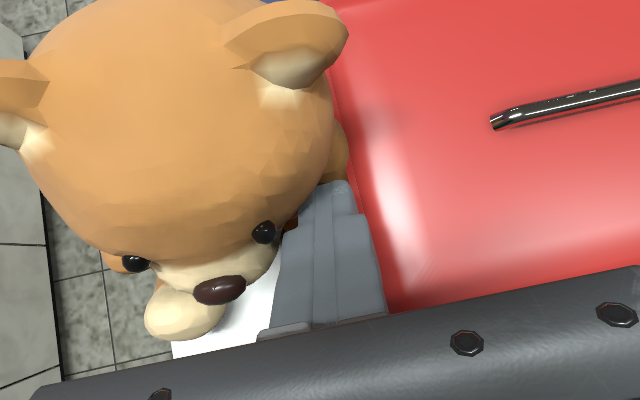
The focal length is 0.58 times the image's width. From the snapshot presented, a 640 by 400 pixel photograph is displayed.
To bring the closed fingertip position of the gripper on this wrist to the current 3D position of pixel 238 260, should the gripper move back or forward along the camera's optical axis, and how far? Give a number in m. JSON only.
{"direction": "back", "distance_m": 0.031}

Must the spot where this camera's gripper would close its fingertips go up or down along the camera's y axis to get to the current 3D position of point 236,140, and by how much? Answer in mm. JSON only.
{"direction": "up", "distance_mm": 17}

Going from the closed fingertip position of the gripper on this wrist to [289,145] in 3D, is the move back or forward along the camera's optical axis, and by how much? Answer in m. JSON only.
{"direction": "back", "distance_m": 0.047}

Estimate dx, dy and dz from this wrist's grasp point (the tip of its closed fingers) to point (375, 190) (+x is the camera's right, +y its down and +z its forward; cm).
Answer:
(2.0, -0.6, 1.4)

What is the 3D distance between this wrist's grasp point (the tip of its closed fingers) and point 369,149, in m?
0.034

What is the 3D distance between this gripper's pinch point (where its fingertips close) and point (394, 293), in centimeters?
4.8

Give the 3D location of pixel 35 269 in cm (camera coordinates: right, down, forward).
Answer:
(-92.7, 22.6, 122.7)

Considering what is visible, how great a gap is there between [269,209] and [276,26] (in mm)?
49

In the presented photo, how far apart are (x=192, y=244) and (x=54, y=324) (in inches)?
58.33

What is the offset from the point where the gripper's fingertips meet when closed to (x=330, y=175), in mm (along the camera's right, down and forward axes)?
(1, -13, 20)

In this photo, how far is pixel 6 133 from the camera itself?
0.097m

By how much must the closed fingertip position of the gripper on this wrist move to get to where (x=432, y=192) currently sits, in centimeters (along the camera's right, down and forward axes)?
(4.5, -0.5, 1.2)

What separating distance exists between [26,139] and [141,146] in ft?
0.110

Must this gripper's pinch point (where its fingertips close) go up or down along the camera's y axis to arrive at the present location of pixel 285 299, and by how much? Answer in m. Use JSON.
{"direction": "down", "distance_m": 0.023}

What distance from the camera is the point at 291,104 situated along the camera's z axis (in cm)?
10.5

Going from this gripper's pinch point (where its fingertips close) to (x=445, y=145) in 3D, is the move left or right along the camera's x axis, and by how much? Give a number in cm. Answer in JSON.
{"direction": "right", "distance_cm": 5.2}

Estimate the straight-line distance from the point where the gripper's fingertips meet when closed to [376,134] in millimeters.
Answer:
41

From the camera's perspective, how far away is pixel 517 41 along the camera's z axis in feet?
0.572

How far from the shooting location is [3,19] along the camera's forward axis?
1524 mm

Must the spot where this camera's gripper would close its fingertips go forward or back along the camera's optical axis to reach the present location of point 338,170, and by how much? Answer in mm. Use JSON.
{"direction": "forward", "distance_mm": 19}
